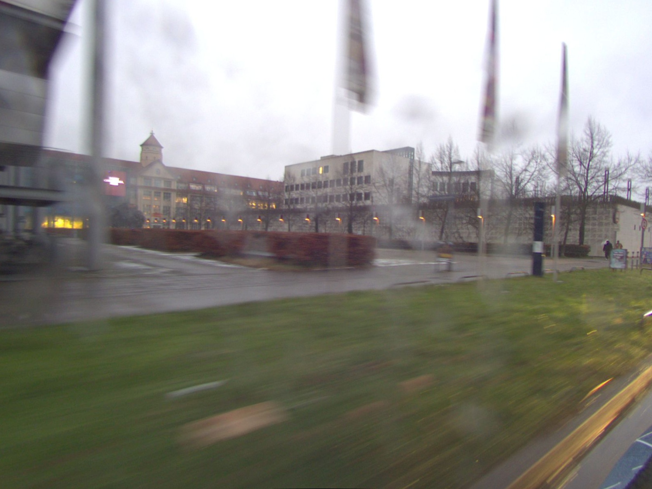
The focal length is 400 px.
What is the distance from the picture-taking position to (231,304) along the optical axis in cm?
741

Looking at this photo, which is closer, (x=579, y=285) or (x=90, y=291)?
(x=90, y=291)

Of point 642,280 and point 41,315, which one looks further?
point 642,280

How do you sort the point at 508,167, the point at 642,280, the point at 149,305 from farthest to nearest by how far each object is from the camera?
the point at 508,167 → the point at 642,280 → the point at 149,305

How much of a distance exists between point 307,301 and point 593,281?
10.7m

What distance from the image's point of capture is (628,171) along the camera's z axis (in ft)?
106

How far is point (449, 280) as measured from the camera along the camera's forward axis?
12.2 meters

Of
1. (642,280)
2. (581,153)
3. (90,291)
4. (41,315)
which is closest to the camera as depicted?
(41,315)

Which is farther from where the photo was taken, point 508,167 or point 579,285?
point 508,167

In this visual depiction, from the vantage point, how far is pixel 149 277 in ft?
36.6

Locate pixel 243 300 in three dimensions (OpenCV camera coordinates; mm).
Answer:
(-1564, 1014, 7621)

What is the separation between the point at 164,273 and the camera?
12.1 m

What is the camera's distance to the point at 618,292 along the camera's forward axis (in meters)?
10.7

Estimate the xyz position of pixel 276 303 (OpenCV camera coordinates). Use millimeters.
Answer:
(-965, 1091, 7824)

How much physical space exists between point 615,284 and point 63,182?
1617 centimetres

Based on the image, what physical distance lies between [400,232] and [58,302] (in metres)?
58.5

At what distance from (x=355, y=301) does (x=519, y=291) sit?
4905 mm

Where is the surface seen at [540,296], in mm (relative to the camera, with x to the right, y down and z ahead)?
(5102, 1189, 9639)

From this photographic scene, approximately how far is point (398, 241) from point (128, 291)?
147ft

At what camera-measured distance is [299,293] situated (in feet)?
30.1

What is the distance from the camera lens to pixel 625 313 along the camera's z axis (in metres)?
7.46

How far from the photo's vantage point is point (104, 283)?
9781mm

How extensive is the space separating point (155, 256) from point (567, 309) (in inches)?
652
